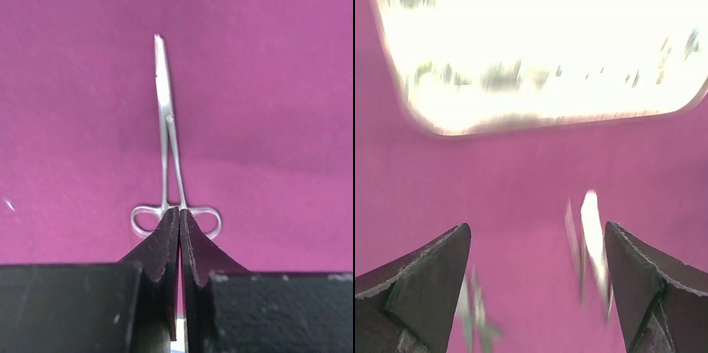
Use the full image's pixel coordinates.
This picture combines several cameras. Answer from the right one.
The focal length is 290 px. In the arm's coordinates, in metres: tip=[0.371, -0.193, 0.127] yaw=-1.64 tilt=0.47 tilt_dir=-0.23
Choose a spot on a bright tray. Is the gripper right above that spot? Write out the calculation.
Bright tray: at (557, 66)
Spot straight below the gripper: (532, 161)
Gap right in the picture ≈ 0.021 m
Gap up in the picture ≈ 0.078 m
Picture right, in the arm's axes = (cos(yaw), sin(yaw)) = (cos(-1.64), sin(-1.64)) = (-0.069, -0.998)
Picture up, in the arm's axes = (-sin(yaw), cos(yaw)) = (0.998, -0.069)
Move = gap right × picture right + gap up × picture up = 0.021 × (-0.069, -0.998) + 0.078 × (0.998, -0.069) = (0.076, -0.026) m
Target = tip + move = (0.371, -0.193) + (0.076, -0.026) = (0.447, -0.219) m
Length of the move = √(0.076² + (-0.026)²) = 0.080 m
Lined up (within 0.02 m)? 0.080 ≥ 0.02, so no
